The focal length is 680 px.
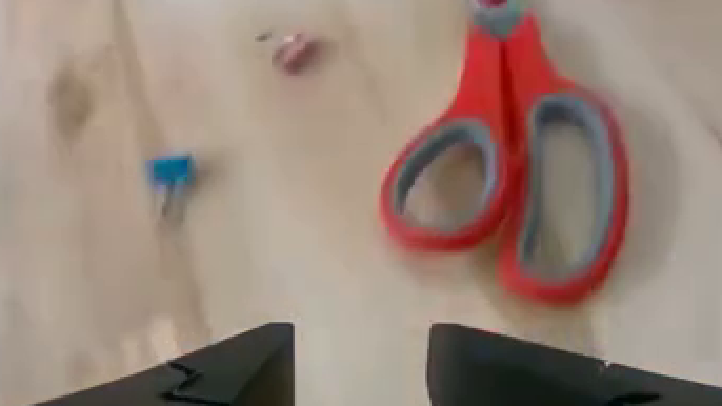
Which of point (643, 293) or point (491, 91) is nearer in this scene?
point (643, 293)

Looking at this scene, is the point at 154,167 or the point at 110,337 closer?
the point at 110,337

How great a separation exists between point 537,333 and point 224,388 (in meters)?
0.153

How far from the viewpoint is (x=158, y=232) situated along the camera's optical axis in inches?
9.70

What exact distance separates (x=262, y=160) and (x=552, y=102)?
10.4 centimetres

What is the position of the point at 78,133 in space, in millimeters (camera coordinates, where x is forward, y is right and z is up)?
(280, -119, 29)

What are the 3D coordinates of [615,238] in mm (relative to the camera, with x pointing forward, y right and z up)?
(208, 75, -11)

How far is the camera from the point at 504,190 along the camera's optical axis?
0.213m

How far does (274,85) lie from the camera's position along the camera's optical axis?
273 millimetres

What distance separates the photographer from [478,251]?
0.721 feet

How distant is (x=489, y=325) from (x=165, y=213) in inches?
4.89

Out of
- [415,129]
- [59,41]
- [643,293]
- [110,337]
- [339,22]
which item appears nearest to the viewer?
[643,293]

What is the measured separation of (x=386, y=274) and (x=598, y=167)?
75mm

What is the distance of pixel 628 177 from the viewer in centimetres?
21.8

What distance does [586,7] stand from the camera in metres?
0.264

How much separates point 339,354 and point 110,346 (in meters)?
0.081

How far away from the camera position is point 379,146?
9.80 inches

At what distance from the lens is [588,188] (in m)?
0.226

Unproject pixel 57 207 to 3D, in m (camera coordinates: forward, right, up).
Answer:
(0.261, -0.120, -0.002)

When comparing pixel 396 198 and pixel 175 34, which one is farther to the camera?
pixel 175 34

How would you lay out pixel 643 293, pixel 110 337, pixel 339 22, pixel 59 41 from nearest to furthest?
pixel 643 293
pixel 110 337
pixel 339 22
pixel 59 41

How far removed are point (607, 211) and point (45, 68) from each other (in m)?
0.246

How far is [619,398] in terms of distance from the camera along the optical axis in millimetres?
64
